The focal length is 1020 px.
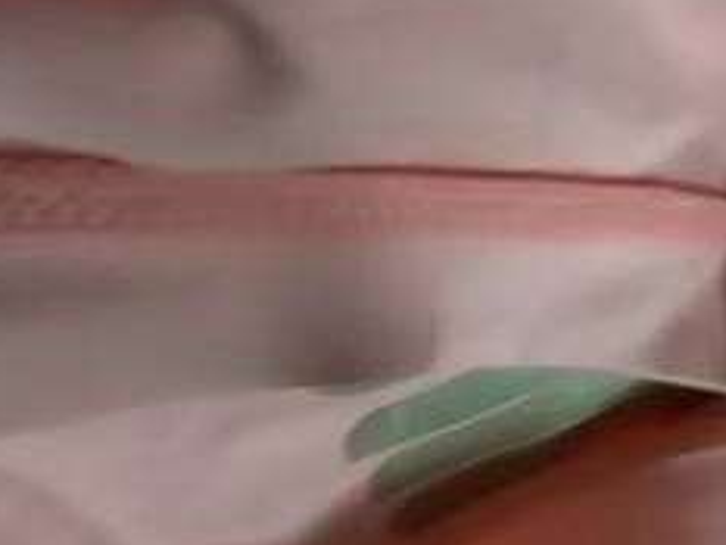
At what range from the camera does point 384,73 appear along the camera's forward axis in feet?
0.313

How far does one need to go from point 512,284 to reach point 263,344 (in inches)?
1.11

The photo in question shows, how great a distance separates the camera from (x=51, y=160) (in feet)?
0.311

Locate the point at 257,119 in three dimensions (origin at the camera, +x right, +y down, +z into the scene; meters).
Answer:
(-0.009, -0.014, 0.096)

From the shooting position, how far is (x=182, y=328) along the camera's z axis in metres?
0.104

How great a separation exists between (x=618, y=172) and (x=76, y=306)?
2.28 inches

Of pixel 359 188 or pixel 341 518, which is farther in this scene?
pixel 341 518

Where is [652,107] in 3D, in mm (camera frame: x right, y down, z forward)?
(31, -18, 107)

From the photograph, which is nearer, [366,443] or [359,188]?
[359,188]

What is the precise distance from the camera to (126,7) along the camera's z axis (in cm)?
8.7

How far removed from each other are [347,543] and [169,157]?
0.223 ft

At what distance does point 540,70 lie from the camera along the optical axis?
3.93 inches

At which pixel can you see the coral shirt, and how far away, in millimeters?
[472,119], 102 millimeters

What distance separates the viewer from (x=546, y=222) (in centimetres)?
11.0

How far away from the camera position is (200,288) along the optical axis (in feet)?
0.336

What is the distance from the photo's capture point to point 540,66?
0.326 ft
